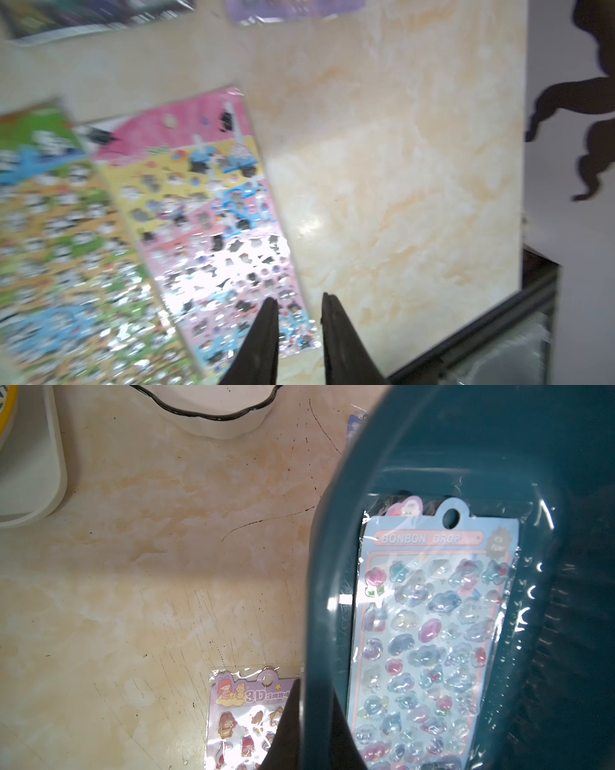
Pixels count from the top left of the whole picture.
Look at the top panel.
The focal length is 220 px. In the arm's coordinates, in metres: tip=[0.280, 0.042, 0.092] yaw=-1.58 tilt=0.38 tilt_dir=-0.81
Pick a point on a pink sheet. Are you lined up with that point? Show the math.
Pink sheet: at (213, 217)
Where the gripper would land: (273, 232)
Gap right in the picture ≈ -0.045 m
Gap up in the picture ≈ 0.017 m
Picture right, in the arm's axes = (cos(yaw), sin(yaw)) = (cos(-1.58), sin(-1.58)) = (-0.009, -1.000)
Picture up, in the arm's axes = (-sin(yaw), cos(yaw)) = (1.000, -0.009)
Move = gap right × picture right + gap up × picture up = -0.045 × (-0.009, -1.000) + 0.017 × (1.000, -0.009) = (0.017, 0.045) m
Target = tip + move = (0.280, 0.042) + (0.017, 0.045) = (0.297, 0.087) m
Distance to move = √(0.017² + 0.045²) = 0.048 m
Lined up (within 0.02 m)? 0.048 ≥ 0.02, so no
